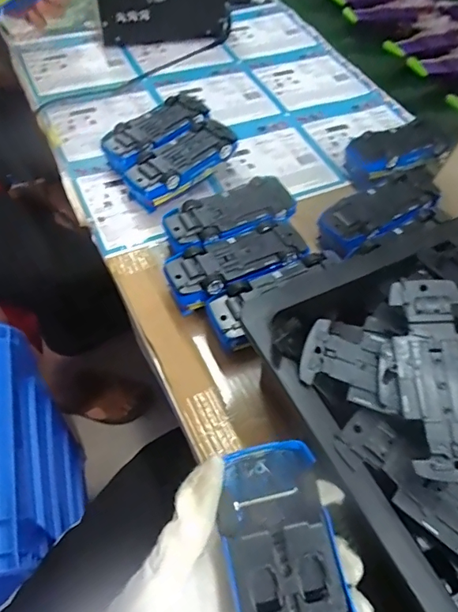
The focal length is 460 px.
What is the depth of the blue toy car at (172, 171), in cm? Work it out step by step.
Endpoints: (129, 196), (234, 132)
Real span ~ 13.3 cm
Span in pixels = sqrt((234 - 129)**2 + (196 - 132)**2) = 123 px
Distance from the camera = focal length * real span / span in pixels = 460 * 13.3 / 123 = 49.7 cm
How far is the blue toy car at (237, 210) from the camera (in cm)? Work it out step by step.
Endpoints: (165, 234), (289, 192)
Real span ~ 12.9 cm
Span in pixels = sqrt((289 - 165)**2 + (234 - 192)**2) = 131 px
Distance from the camera = focal length * real span / span in pixels = 460 * 12.9 / 131 = 45.3 cm
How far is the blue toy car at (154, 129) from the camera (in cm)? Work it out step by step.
Endpoints: (107, 159), (199, 99)
Real span ~ 12.6 cm
Span in pixels = sqrt((199 - 107)**2 + (159 - 99)**2) = 110 px
Distance from the camera = focal length * real span / span in pixels = 460 * 12.6 / 110 = 52.7 cm
